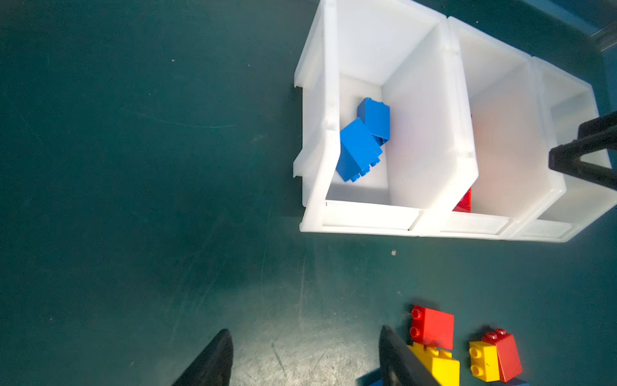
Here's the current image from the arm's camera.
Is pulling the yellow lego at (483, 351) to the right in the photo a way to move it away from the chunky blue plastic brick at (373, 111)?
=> yes
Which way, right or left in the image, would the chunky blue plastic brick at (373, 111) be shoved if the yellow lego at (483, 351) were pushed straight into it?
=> left
